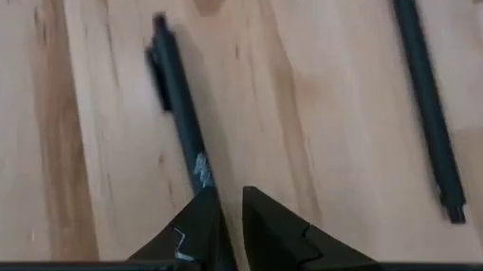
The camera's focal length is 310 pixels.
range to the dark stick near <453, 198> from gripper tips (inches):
5
